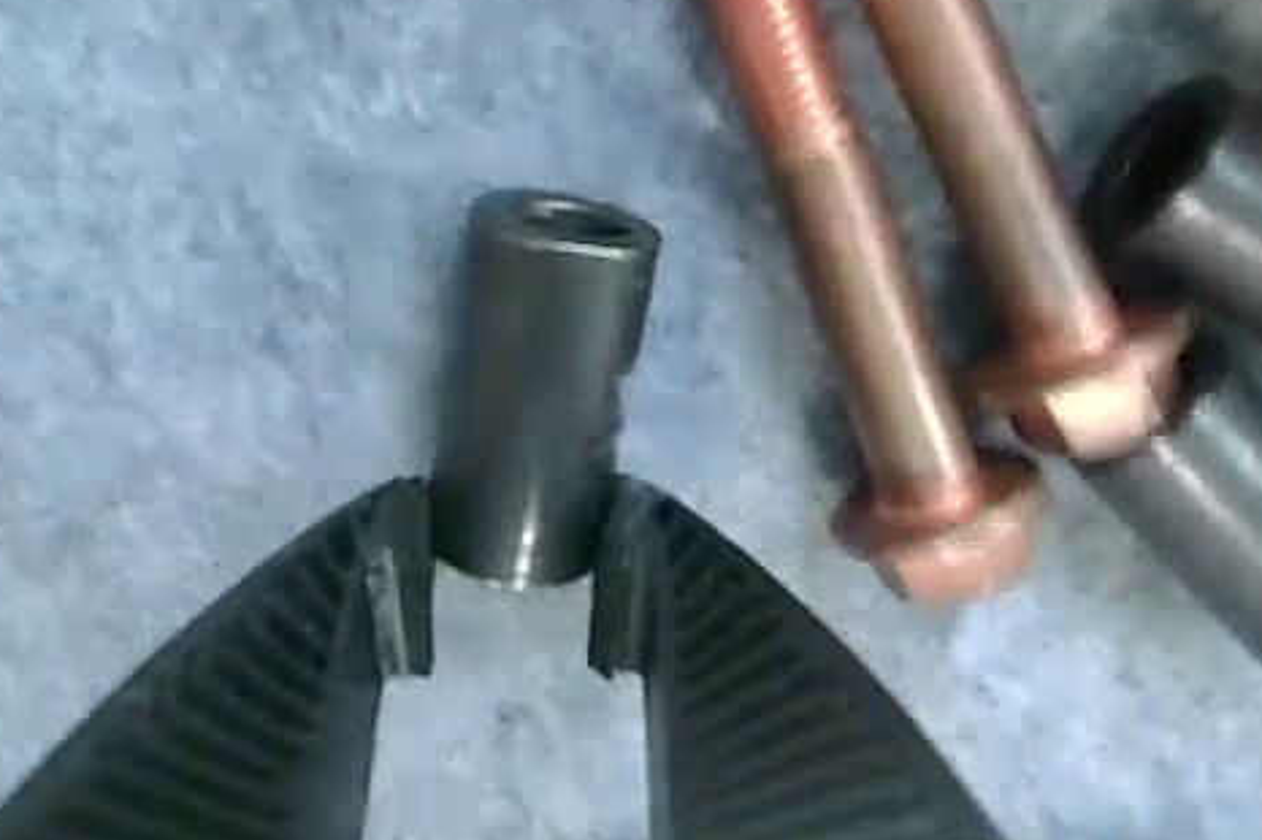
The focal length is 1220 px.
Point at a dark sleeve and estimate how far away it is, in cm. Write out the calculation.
Position in the image: (542, 348)
Opposite edges: (503, 583), (569, 195)
Size in pixels = √((569 - 503)² + (583 - 195)²) = 394 px
Physical size ≈ 3.7 cm
Depth = focal length × physical size / size in pixels = 1220 × 3.7 / 394 = 11.5 cm
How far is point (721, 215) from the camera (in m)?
0.120
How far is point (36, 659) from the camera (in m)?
0.135
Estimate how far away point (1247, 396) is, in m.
0.112
